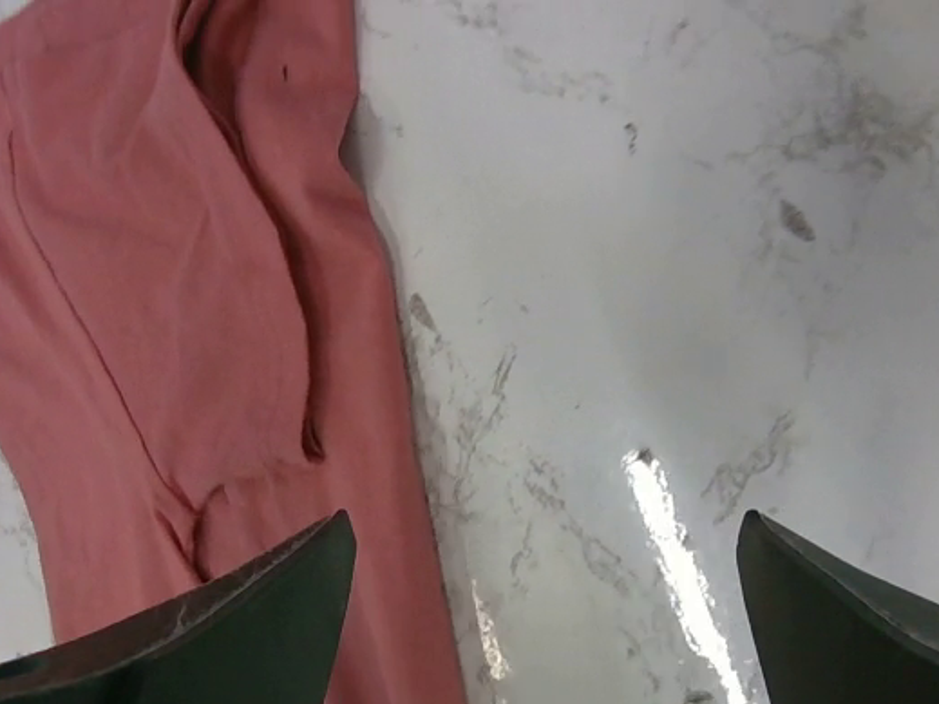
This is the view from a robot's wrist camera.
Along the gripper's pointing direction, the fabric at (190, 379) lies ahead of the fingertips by 12.4 cm.
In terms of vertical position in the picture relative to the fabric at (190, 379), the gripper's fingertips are further down.
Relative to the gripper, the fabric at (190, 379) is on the left.
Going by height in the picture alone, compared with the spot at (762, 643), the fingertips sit higher.
